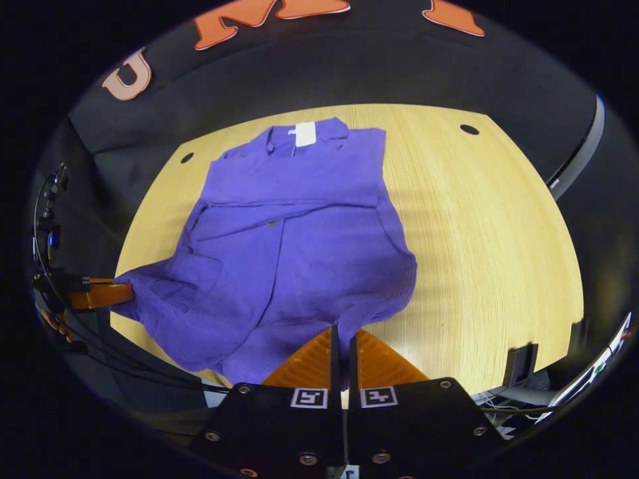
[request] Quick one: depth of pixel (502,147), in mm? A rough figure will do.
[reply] The camera is 347 millimeters from pixel (502,147).
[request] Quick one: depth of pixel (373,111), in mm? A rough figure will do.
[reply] The camera is 484 millimeters from pixel (373,111).
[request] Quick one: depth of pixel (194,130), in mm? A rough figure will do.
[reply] The camera is 570 millimeters from pixel (194,130).
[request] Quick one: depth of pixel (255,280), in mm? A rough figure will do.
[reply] The camera is 278 millimeters from pixel (255,280).
